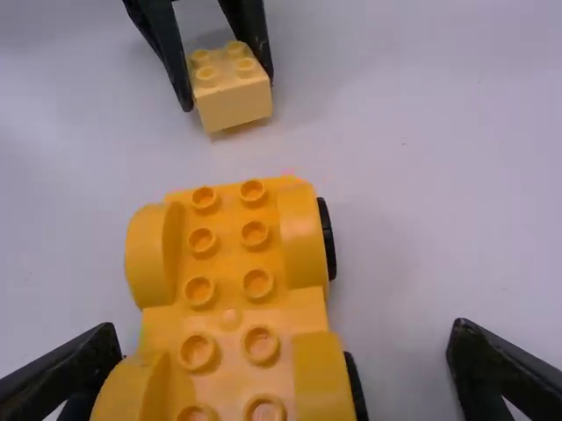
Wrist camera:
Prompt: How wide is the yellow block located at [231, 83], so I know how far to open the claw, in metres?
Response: 0.032 m

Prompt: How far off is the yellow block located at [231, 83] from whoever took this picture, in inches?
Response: The camera is 5.7 in from the yellow block located at [231, 83].

